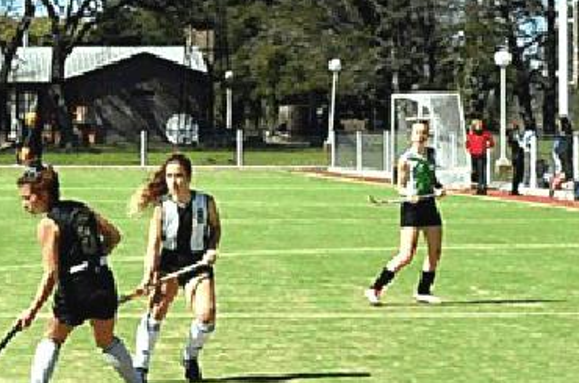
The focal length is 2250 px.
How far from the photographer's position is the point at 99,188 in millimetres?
59620

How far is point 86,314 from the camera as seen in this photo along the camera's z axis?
1342 centimetres

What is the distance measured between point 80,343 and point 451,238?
1679 cm

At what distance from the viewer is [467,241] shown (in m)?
34.1

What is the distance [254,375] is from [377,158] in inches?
2272

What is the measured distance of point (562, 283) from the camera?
25.4m

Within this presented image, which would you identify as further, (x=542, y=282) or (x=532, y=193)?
(x=532, y=193)

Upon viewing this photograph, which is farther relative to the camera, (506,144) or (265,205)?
(506,144)

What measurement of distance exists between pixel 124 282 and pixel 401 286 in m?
3.15

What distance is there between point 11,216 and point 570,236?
11.5 meters

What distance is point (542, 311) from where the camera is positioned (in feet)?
71.3

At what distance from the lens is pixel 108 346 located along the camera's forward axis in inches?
539

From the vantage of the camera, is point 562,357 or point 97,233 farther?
point 562,357

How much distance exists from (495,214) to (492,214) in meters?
0.06

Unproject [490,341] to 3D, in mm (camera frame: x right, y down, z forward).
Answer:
(1688, 1261, 18920)

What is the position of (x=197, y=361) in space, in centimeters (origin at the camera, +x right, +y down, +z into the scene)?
(-67, 126, 1658)

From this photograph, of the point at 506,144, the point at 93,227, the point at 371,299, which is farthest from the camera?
the point at 506,144

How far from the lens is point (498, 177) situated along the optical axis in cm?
6362

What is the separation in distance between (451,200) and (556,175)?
122 inches

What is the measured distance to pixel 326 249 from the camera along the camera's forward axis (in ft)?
105

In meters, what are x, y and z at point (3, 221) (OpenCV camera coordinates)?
(-5.07, 0.53, 40.01)

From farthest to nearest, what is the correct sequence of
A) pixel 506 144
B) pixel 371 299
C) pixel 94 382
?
pixel 506 144 → pixel 371 299 → pixel 94 382

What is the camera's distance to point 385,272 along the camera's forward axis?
73.0ft
